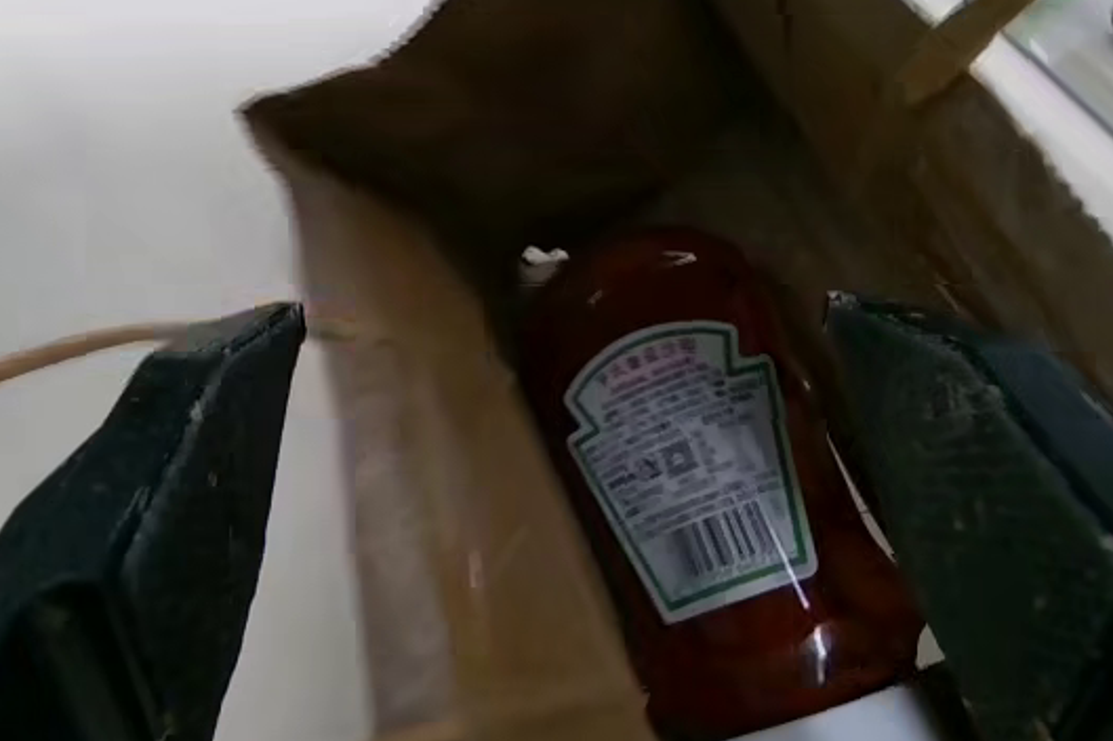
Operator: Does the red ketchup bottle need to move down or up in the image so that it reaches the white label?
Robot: Up.
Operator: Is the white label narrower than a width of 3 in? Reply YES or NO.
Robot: YES.
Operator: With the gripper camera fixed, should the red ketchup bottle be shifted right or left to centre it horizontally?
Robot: Left.
